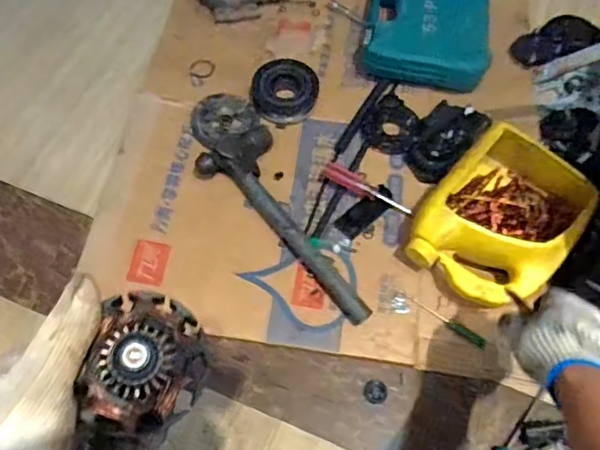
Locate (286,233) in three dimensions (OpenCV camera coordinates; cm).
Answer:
(-1.9, 1.2, 77.4)

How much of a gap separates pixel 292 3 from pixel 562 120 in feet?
1.661

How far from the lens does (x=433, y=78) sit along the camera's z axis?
916 millimetres

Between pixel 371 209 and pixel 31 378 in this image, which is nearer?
pixel 31 378

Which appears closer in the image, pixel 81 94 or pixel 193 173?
pixel 193 173

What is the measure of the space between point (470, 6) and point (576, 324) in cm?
63.9

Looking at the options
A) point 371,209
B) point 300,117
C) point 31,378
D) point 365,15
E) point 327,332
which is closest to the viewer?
point 31,378

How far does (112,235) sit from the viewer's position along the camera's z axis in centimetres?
77.2

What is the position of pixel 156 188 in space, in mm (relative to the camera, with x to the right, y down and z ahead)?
(-211, -53, 829)

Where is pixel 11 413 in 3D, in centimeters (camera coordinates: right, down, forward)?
(-13.2, 8.7, 25.8)

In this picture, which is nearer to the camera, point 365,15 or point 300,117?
point 300,117

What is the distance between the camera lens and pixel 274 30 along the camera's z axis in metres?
0.994

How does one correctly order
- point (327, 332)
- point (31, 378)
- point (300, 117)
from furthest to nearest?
point (300, 117), point (327, 332), point (31, 378)

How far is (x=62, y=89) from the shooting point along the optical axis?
3.210ft

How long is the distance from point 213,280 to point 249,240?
8.0 centimetres

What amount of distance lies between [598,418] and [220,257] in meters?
0.525

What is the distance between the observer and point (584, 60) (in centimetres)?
72.7

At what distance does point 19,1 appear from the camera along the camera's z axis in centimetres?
105.9

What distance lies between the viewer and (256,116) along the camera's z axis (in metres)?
0.881

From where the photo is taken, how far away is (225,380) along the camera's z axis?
0.710m

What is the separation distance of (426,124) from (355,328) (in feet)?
1.106

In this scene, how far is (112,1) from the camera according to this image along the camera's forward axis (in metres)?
1.067

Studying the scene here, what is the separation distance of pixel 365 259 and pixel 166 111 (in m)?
0.381
